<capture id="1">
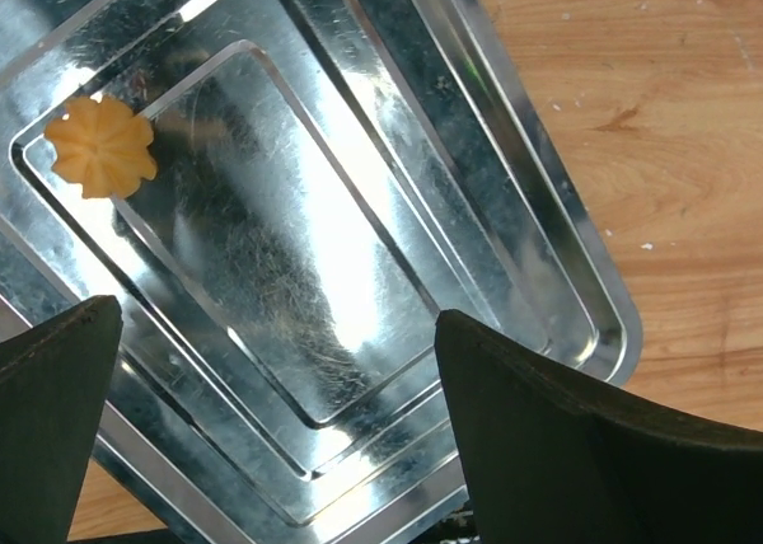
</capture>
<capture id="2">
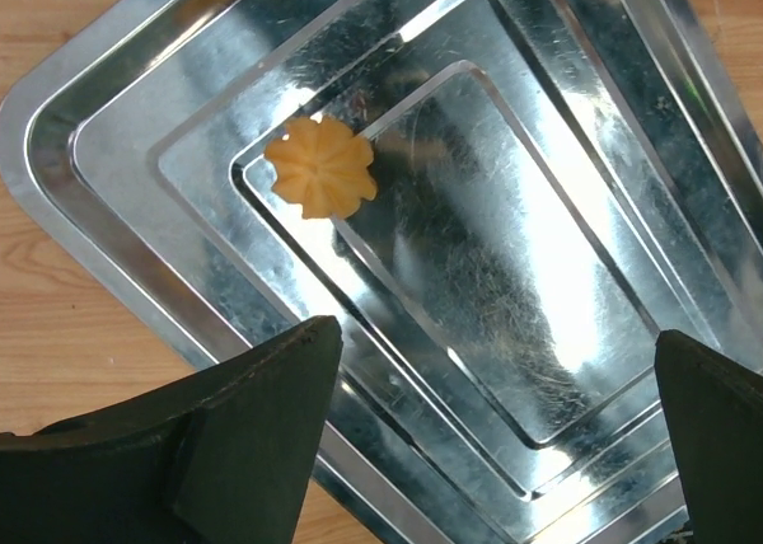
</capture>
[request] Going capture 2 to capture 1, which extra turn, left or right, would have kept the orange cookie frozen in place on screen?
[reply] left
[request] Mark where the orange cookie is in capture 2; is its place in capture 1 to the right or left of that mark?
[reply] left
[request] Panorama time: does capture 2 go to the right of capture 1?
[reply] no
